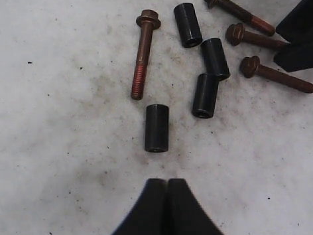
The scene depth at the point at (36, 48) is 0.24 m.
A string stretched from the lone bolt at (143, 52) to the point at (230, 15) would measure 0.10 m.
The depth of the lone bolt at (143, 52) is 0.26 m.
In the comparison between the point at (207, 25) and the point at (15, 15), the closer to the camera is the point at (15, 15).
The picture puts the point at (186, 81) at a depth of 0.27 m.
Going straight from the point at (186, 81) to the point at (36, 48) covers 0.12 m.
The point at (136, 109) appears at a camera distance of 0.25 m.
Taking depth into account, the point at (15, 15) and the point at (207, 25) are 0.16 m apart.
